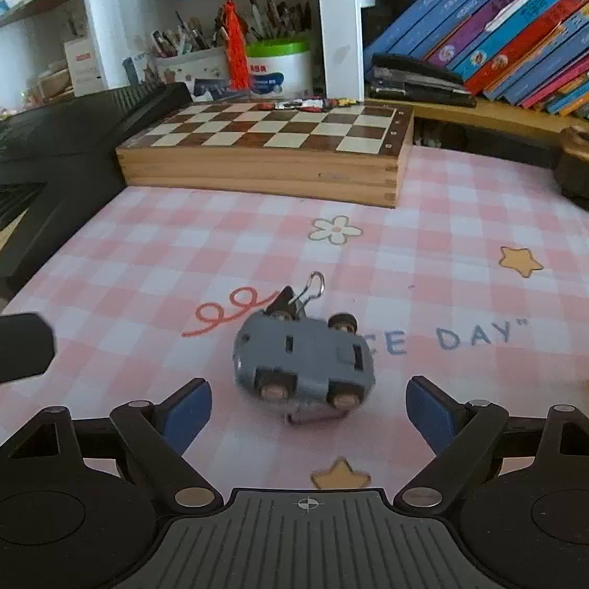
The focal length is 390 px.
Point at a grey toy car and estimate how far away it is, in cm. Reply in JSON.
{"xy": [307, 366], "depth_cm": 15.3}
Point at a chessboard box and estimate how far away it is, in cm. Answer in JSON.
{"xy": [209, 146], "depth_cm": 32.2}
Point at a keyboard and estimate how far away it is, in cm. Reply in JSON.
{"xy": [7, 192], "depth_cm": 38.5}
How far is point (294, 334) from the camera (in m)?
0.162
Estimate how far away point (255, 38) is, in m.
0.536
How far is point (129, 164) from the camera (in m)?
0.360
